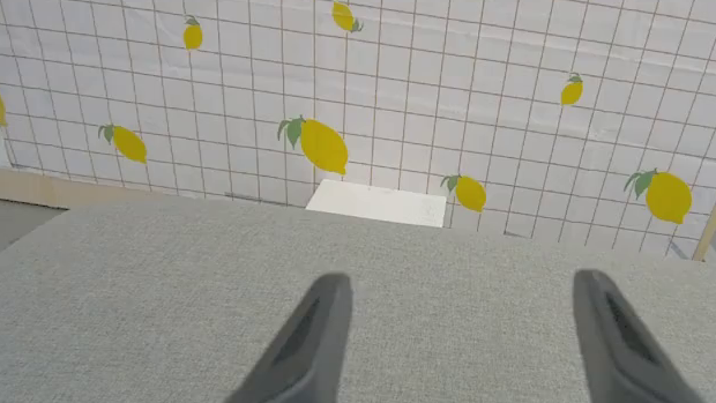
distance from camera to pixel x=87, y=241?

Approximately 43.6 centimetres.

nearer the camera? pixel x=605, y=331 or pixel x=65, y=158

Pixel x=605, y=331, it seems.

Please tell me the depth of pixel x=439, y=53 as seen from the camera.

Somewhere near 87.6 centimetres.

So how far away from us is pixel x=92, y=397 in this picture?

Somewhere near 29.1 centimetres.

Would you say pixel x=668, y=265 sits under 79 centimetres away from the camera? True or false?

true

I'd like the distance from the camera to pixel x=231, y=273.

Depth: 38.8 centimetres.

